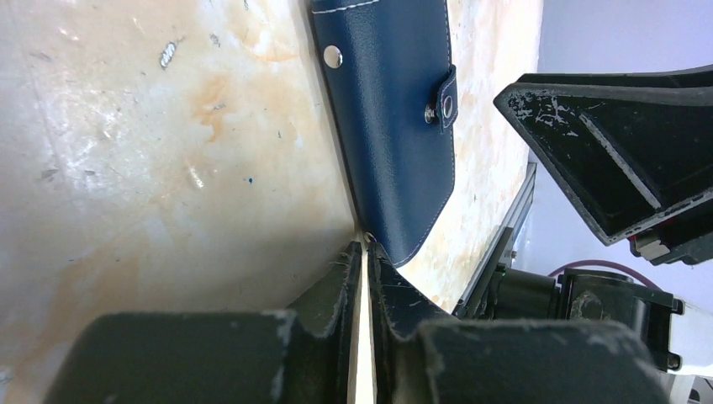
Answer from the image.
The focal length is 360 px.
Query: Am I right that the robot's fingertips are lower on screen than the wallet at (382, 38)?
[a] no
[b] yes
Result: b
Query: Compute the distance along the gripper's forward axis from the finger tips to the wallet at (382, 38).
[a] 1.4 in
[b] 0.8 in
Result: a
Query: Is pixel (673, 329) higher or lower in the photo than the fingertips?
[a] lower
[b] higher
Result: a
